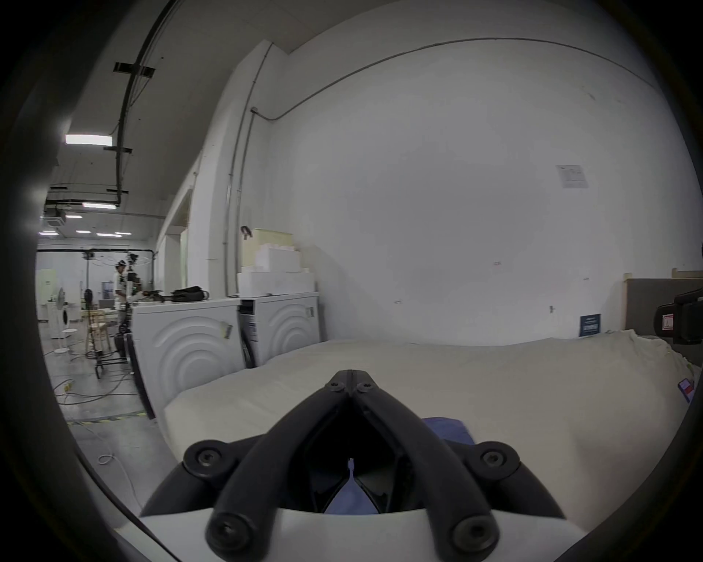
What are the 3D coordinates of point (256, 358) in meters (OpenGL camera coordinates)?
(-0.550, -0.441, -1.063)

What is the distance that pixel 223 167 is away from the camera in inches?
65.30

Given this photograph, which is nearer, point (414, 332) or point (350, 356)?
point (350, 356)

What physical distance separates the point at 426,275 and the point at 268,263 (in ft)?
3.23

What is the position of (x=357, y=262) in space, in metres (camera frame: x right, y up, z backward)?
(0.042, 0.137, -1.497)

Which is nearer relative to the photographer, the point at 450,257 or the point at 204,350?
the point at 204,350

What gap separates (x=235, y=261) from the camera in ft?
5.95

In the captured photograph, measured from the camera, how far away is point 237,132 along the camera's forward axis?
68.41 inches

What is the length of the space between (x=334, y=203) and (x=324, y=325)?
1002mm

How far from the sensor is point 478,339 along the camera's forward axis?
3.458ft

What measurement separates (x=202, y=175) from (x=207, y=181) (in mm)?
346

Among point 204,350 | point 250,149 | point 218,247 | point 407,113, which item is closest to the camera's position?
point 204,350

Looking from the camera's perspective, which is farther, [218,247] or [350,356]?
[218,247]

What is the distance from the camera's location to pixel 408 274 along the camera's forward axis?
1297 mm

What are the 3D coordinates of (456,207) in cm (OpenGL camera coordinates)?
(63.7, 45.4, -111.6)

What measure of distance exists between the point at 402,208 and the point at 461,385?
3.617 ft

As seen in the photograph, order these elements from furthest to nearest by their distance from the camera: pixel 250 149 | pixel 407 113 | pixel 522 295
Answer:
pixel 250 149, pixel 407 113, pixel 522 295

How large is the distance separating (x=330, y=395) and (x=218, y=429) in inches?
23.67

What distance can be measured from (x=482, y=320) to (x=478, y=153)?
41.55 inches

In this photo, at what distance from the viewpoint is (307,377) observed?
794 mm

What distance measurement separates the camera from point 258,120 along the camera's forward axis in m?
1.96

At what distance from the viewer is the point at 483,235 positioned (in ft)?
3.41

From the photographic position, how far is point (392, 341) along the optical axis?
1.36m
